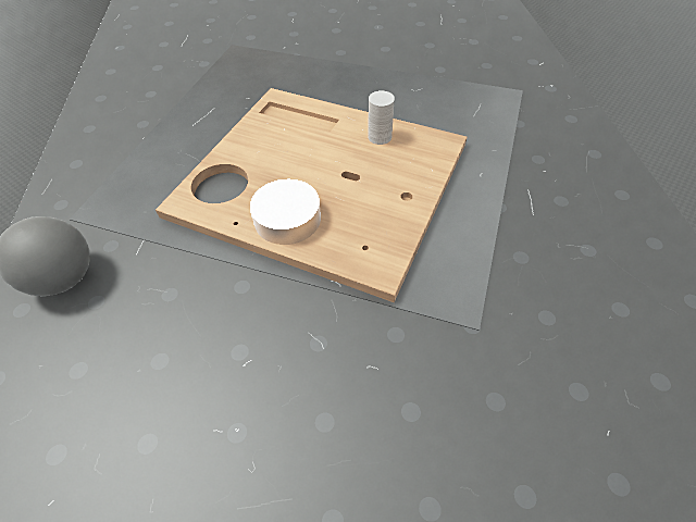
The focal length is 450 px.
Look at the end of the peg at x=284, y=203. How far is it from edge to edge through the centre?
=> around 2.1 inches
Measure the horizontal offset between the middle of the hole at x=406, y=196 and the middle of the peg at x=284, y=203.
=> around 3.9 inches
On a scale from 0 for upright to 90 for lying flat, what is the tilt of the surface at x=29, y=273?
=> around 26 degrees
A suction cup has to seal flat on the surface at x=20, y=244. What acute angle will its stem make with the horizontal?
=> around 69 degrees
